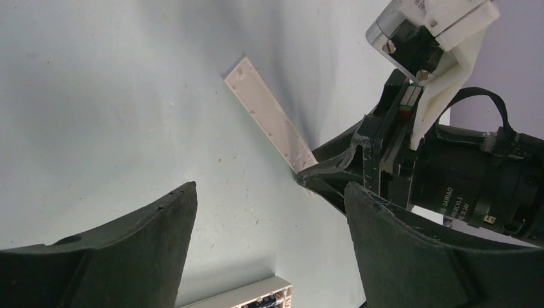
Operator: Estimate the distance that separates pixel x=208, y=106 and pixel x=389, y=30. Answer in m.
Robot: 0.125 meters
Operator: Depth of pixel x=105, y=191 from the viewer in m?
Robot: 0.155 meters
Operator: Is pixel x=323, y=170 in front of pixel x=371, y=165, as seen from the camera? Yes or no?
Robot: no
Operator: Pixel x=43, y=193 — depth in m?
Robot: 0.136 meters
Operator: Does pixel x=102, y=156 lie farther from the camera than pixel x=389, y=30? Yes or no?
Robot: yes
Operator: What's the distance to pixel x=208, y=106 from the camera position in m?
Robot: 0.196 meters
